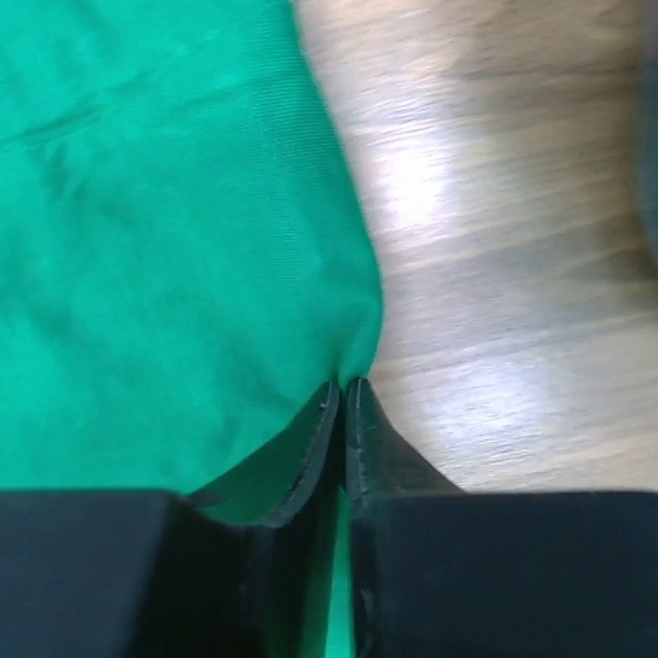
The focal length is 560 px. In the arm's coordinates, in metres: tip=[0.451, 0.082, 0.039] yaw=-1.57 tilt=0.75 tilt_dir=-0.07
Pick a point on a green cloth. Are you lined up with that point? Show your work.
Green cloth: at (142, 273)
Where the gripper would land if it went straight down: (344, 386)
Error right in the picture ≈ -0.053 m
Error up in the picture ≈ 0.032 m
Picture right, in the arm's axes = (cos(yaw), sin(yaw)) = (cos(-1.57), sin(-1.57)) = (0.001, -1.000)
Picture up, in the arm's axes = (-sin(yaw), cos(yaw)) = (1.000, 0.001)
Move = error right × picture right + error up × picture up = -0.053 × (0.001, -1.000) + 0.032 × (1.000, 0.001) = (0.032, 0.053) m
Goal = tip + move = (0.451, 0.082) + (0.032, 0.053) = (0.483, 0.135) m
Distance to move = √(0.032² + 0.053²) = 0.062 m
Lined up (within 0.02 m)? 0.062 ≥ 0.02, so no
